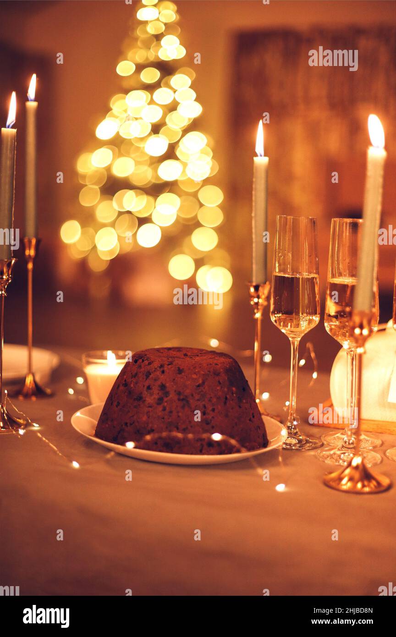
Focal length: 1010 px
larger object among the champagne flute seen at <342, 335> and the white plate seen at <94, 412>? Reply in plain English.
Answer:
The champagne flute, at its longest.
Kindly provide the distance between the burning candle seen at <371, 218> and the white plate seen at <94, 412>. Report lengths in centimetres. Reply in plain English.
Answer:
Just about 39 cm.
Please, the length of the burning candle seen at <371, 218> (centimetres)? Reply in plain English.
Answer:
I'd put the burning candle seen at <371, 218> at 16 cm.
Please estimate the real-world length of the brass candlestick holder seen at <356, 464>, taking its longest visible dimension. Report lengths in centimetres. Reply in plain English.
Answer:
Around 17 cm long.
Depth estimate for the white plate seen at <94, 412>, please. Report lengths in centimetres. Reply in plain English.
Answer:
Roughly 108 cm from the viewpoint.
is the champagne flute seen at <342, 335> thinner than 10 cm across
Write 1 for yes and 0 for no.
Answer:
1
